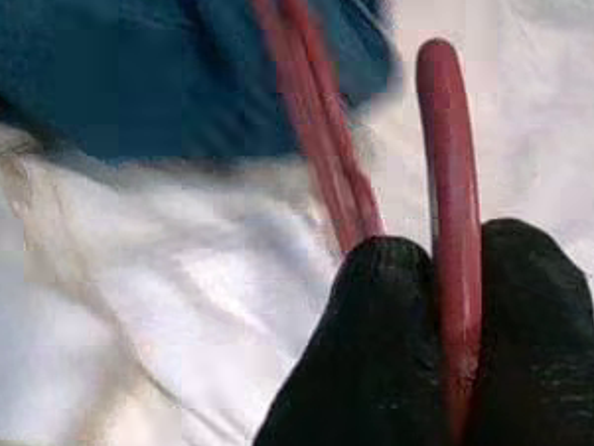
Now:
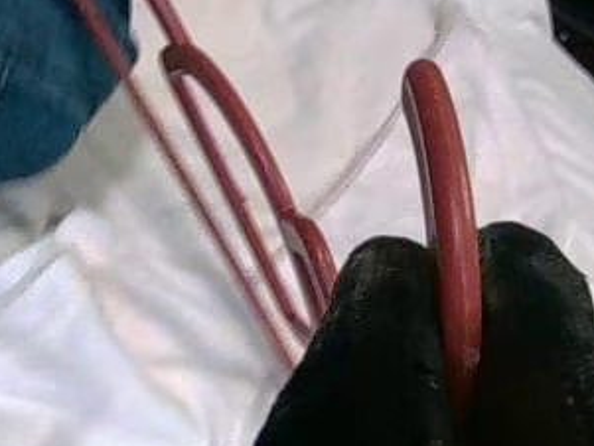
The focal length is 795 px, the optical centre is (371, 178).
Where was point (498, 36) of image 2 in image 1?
out of view
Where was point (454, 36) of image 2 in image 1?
out of view
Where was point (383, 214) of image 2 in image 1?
hidden
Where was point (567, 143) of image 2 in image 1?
out of view
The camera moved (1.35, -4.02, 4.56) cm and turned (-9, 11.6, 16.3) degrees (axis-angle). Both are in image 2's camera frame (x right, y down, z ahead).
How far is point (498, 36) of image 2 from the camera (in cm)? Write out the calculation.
In image 1: out of view, so can't triangulate
Depth ≈ 64.2 cm
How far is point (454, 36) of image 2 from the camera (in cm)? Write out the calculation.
In image 1: out of view, so can't triangulate
Depth ≈ 50.8 cm
